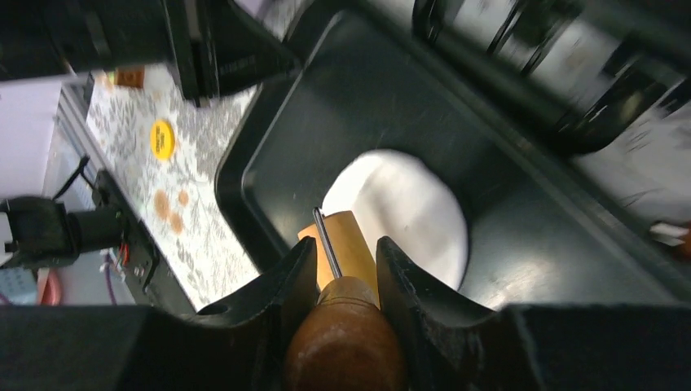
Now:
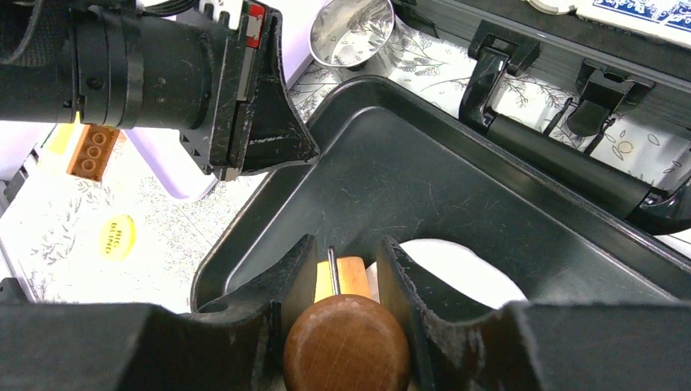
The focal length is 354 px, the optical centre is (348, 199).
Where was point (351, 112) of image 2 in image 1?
[329, 16]
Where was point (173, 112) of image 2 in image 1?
[144, 58]
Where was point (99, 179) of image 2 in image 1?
[141, 88]
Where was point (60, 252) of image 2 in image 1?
[129, 150]
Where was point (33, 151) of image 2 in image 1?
hidden
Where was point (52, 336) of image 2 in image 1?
on the gripper
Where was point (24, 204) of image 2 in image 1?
[97, 109]
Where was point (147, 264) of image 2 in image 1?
[187, 161]
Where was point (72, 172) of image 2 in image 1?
[119, 83]
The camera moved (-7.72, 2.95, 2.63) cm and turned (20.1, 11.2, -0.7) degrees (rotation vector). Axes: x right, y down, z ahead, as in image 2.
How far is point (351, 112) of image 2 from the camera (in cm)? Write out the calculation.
Match in image 1: (329, 16)
Lens distortion: small
With the camera's turn undone = (329, 16) rotated by (-20.1, -11.2, 0.7) degrees = (265, 151)
Parallax in x = 265 - 351 = -86 px
Pixels from centre = 265 - 348 = -83 px
Depth = (focal length * move right - pixels from centre * move ahead) / parallax = (354 * (-7.72) - (-83) * 2.63) / (-86) = (-2732.88 - (-218.29)) / (-86) = -2514.59 / (-86) = 29.2 cm
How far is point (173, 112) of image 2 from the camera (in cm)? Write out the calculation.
Match in image 1: (144, 58)
Lens distortion: small
With the camera's turn undone = (144, 58) rotated by (-20.1, -11.2, 0.7) degrees = (62, 177)
Parallax in x = 62 - 173 = -111 px
Pixels from centre = 62 - 348 = -286 px
Depth = (focal length * move right - pixels from centre * move ahead) / parallax = (354 * (-7.72) - (-286) * 2.63) / (-111) = (-2732.88 - (-752.18)) / (-111) = -1980.7 / (-111) = 17.8 cm
